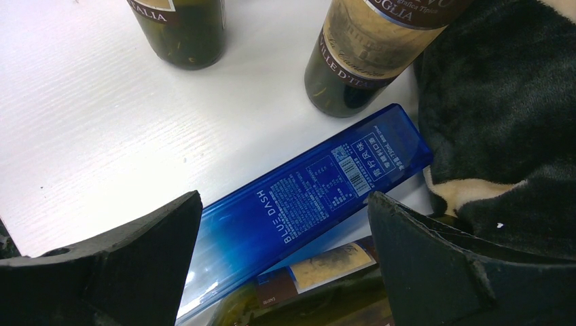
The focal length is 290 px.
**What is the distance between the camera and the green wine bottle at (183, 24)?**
Its depth is about 22.1 centimetres.

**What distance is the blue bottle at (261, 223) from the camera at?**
The blue bottle at (261, 223) sits about 20.8 centimetres away.

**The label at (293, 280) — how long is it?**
Maybe 8.5 centimetres.

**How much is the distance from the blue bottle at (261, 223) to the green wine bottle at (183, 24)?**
I get 16.0 centimetres.

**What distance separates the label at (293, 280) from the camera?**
The depth is 20.2 centimetres.

